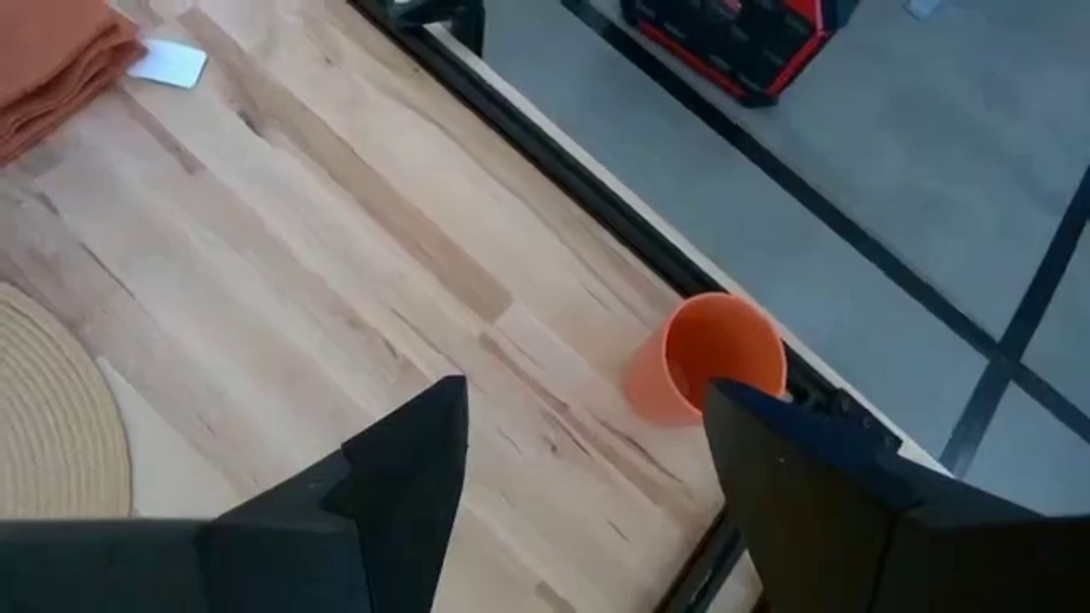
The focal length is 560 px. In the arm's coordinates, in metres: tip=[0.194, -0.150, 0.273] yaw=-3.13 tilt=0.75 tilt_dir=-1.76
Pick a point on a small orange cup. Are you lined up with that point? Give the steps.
Small orange cup: at (707, 356)
Spot straight below the gripper: (479, 488)
Offset right in the picture ≈ 0.149 m
Offset up in the picture ≈ 0.087 m
Picture right, in the arm's axes = (cos(yaw), sin(yaw)) = (cos(-3.13), sin(-3.13)) = (-1.000, -0.012)
Picture up, in the arm's axes = (-sin(yaw), cos(yaw)) = (0.012, -1.000)
Move = offset right * picture right + offset up * picture up = 0.149 * (-1.000, -0.012) + 0.087 * (0.012, -1.000) = (-0.148, -0.089) m
Goal = tip + move = (0.194, -0.150) + (-0.148, -0.089) = (0.046, -0.239) m
Distance to move = sqrt((-0.148)^2 + (-0.089)^2) = 0.173 m
Lined up (within 0.02 m)? 0.173 >= 0.02, so no
